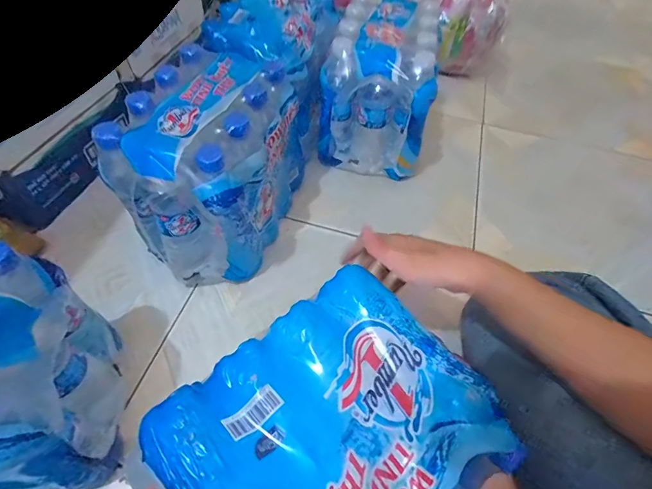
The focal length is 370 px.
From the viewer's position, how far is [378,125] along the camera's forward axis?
0.64 m

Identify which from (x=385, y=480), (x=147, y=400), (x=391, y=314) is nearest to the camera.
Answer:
(x=385, y=480)

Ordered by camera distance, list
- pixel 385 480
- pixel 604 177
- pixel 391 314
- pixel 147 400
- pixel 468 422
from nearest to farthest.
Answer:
pixel 385 480 < pixel 468 422 < pixel 391 314 < pixel 147 400 < pixel 604 177

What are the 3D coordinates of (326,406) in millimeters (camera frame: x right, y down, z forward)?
(0, 134, 307)

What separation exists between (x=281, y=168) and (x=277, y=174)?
1.4 cm

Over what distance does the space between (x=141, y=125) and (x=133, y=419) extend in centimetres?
33.7

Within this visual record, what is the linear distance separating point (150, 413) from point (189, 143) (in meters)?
0.26

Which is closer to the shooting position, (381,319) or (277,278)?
(381,319)

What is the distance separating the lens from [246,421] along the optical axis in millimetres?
296

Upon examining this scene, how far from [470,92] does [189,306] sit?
847 mm

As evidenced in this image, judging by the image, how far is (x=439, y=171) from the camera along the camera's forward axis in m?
0.81

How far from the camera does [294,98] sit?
544 mm

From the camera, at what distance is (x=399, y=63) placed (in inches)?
21.69

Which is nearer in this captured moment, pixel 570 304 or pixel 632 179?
pixel 570 304

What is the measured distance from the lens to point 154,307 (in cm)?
52.0

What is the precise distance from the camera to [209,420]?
0.957 ft

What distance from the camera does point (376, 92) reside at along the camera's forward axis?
58.7 centimetres

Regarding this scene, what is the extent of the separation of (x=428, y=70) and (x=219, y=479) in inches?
22.06

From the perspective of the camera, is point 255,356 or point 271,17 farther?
point 271,17

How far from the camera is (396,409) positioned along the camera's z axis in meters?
0.31

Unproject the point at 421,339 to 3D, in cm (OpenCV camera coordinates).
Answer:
(8.8, 8.8, 34.8)

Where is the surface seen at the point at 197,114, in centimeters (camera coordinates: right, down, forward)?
(-15.1, -15.3, 44.1)

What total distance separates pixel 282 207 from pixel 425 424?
0.38 meters
